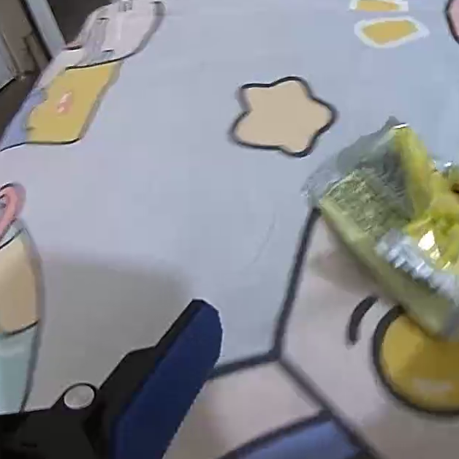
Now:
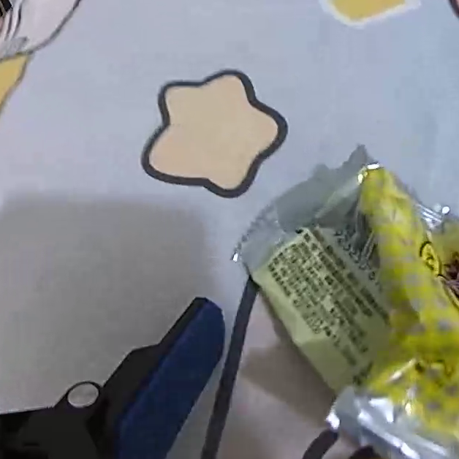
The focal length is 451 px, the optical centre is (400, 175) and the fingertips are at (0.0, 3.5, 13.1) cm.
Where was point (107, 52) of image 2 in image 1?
[189, 62]
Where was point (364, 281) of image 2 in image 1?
[396, 199]
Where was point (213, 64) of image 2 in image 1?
[278, 72]
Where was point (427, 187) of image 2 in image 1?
[435, 150]
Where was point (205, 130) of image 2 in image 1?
[275, 115]
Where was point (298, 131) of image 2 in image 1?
[345, 117]
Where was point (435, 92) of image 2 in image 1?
[440, 93]
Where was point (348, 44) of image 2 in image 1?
[376, 60]
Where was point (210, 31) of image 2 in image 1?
[270, 49]
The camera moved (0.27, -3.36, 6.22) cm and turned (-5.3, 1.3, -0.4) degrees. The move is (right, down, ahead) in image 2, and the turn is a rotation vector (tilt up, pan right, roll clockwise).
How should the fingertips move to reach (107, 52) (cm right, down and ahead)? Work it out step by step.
Same point in image 1: (189, 62)
Lens distortion: too large to triangulate
Estimated depth ≈ 16.4 cm
Right of the camera ≈ -13.1 cm
Down from the camera ≈ -5.5 cm
From the fingertips = (right, down, depth) − fingertips = (-13.1, -5.5, 16.4) − (0.0, 3.5, 13.1) = (-13.1, -9.0, 3.3) cm
Between the fingers? no
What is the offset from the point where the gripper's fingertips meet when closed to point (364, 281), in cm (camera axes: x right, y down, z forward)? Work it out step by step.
Same point in image 1: (396, 199)
Lens distortion: small
With the camera's turn undone = (396, 199) rotated by (5.3, -1.3, 0.4) degrees = (386, 157)
Disparity in y = 157 − 281 = -124 px
Pixels from centre = 157 − 175 = -18 px
Depth = (focal length × move down − pixels from centre × move ahead) ÷ disparity = (451 × (-3.36) − (-18) × 6.22) ÷ (-124) = (-1515.36 − (-111.96)) ÷ (-124) = -1403.4 ÷ (-124) = 11.3 cm
Right of the camera = (x − centre x) × depth ÷ focal length = (364 − 400) × 11.3 ÷ 451 = -0.9 cm
Down from the camera = (y − centre y) × depth ÷ focal length = (281 − 175) × 11.3 ÷ 451 = 2.7 cm
From the fingertips = (right, down, depth) − fingertips = (-0.9, 2.7, 11.3) − (0.0, 3.5, 13.1) = (-0.9, -0.8, -1.8) cm
Between the fingers? maybe
